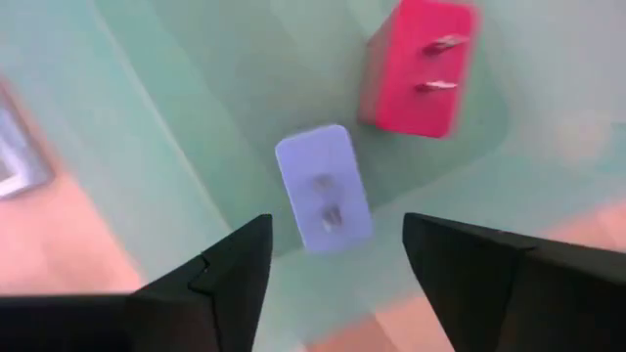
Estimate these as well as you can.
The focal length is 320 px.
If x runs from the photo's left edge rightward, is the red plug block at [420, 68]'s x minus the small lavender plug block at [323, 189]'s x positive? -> yes
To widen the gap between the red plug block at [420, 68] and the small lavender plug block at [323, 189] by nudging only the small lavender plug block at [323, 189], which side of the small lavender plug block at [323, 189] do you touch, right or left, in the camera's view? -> right
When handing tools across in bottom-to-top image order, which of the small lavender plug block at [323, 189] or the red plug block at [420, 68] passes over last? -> the red plug block
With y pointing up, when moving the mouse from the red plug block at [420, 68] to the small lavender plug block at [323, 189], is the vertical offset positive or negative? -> negative
